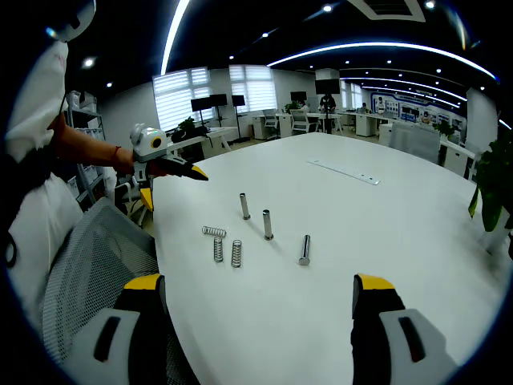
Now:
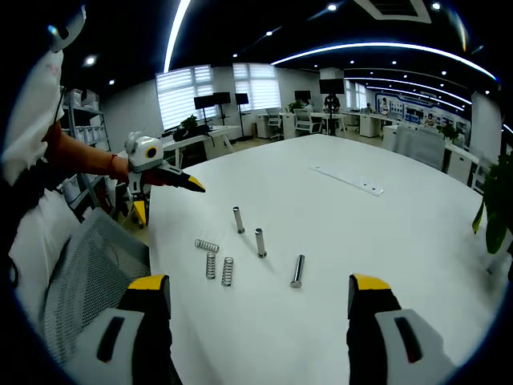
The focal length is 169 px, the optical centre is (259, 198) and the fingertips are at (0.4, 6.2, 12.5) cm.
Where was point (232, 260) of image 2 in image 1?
[240, 242]
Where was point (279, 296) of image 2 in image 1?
[286, 274]
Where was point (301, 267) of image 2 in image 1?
[308, 246]
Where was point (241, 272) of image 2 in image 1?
[249, 254]
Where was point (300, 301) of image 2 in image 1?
[308, 280]
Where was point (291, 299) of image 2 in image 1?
[299, 277]
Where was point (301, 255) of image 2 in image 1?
[306, 235]
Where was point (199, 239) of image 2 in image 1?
[205, 226]
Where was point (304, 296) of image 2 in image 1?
[312, 274]
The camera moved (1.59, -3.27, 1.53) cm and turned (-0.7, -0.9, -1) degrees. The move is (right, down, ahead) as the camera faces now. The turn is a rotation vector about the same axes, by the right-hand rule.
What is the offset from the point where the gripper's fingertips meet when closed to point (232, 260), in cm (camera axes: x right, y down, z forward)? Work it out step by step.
Match in image 1: (240, 242)
Lens distortion: too large to triangulate
Depth ≈ 28.1 cm
Right of the camera ≈ -4.9 cm
Down from the camera ≈ 10.8 cm
From the fingertips = (right, down, depth) - fingertips = (-4.9, 10.8, 28.1) - (0.4, 6.2, 12.5) = (-5.3, 4.6, 15.6) cm
Between the fingers? no
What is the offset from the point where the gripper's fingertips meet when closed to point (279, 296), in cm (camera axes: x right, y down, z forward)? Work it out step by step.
Match in image 1: (286, 274)
Lens distortion: too large to triangulate
Depth ≈ 21.8 cm
Right of the camera ≈ 2.9 cm
Down from the camera ≈ 14.4 cm
From the fingertips = (right, down, depth) - fingertips = (2.9, 14.4, 21.8) - (0.4, 6.2, 12.5) = (2.5, 8.2, 9.3) cm
Between the fingers? no
